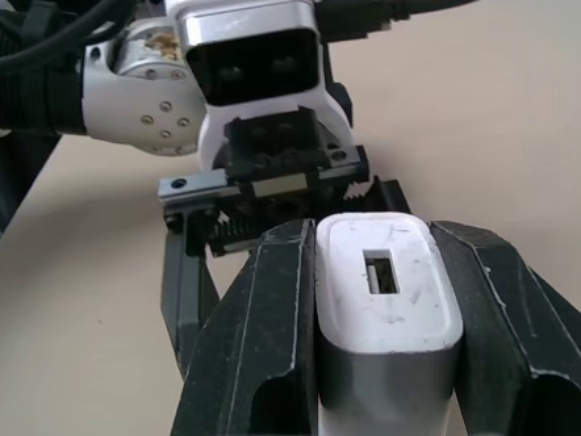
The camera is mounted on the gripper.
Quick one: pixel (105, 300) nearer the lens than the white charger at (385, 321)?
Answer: no
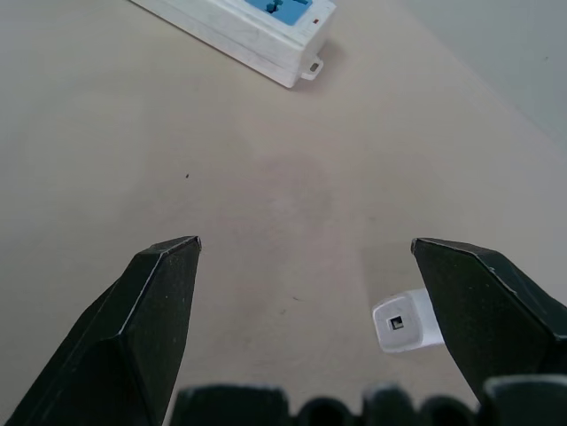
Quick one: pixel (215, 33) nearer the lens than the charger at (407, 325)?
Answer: no
